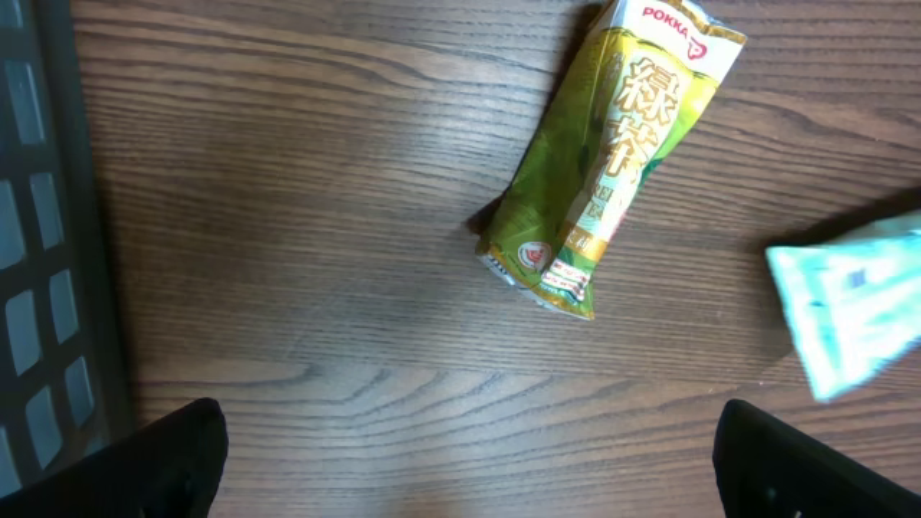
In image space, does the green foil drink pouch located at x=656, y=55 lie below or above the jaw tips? Above
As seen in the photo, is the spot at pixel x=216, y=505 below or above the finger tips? Below
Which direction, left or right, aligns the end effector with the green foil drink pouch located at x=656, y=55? Right
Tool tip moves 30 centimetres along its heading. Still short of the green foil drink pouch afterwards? No
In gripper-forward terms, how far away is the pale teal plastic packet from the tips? 15.0 centimetres
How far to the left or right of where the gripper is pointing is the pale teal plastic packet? 21.0 centimetres to the right
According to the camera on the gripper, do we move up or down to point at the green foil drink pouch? Up
